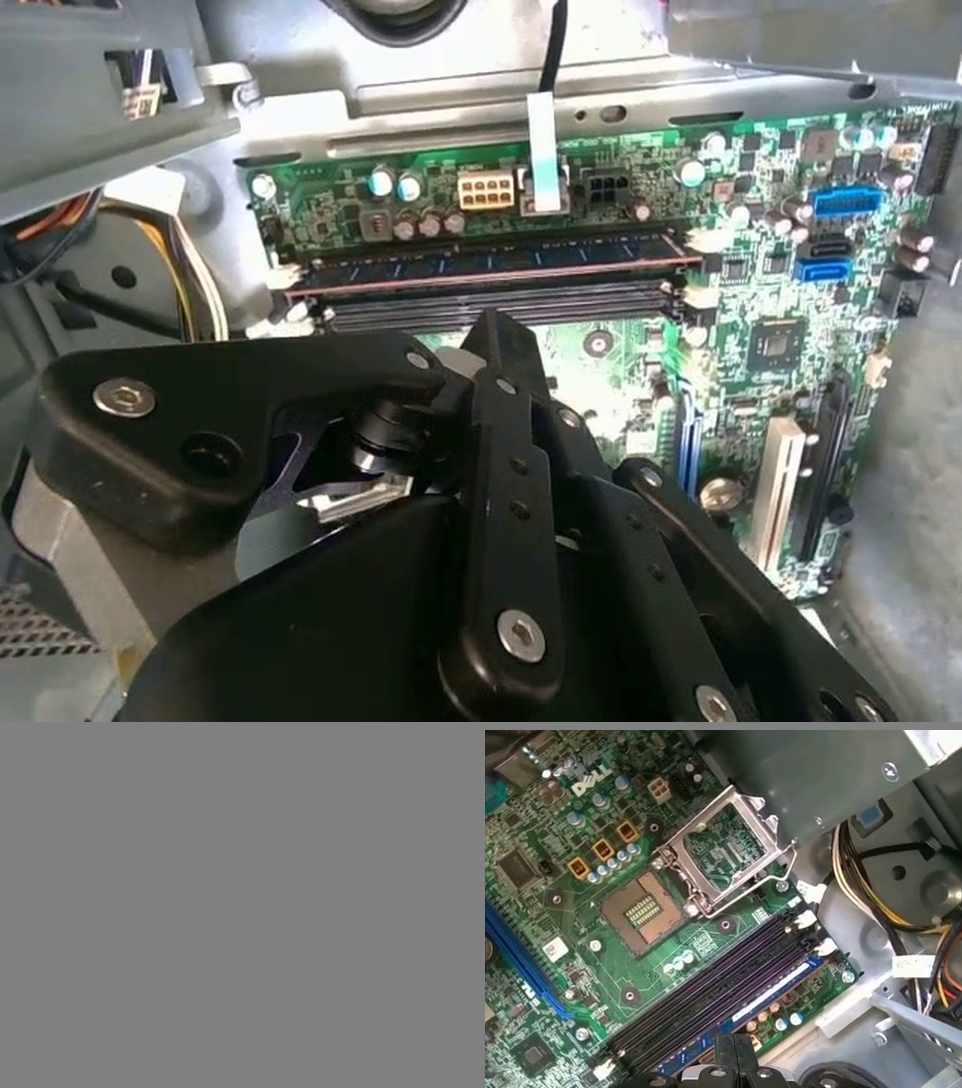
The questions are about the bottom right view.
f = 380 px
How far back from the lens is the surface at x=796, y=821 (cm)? Around 19.3 centimeters.
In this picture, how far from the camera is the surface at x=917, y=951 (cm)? Around 24.8 centimeters.
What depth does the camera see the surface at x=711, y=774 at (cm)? Around 23.4 centimeters.
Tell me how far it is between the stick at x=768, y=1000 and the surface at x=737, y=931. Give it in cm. Around 5.0 centimeters.
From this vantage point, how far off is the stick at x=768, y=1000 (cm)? Around 20.5 centimeters.
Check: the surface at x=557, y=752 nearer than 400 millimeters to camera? Yes.
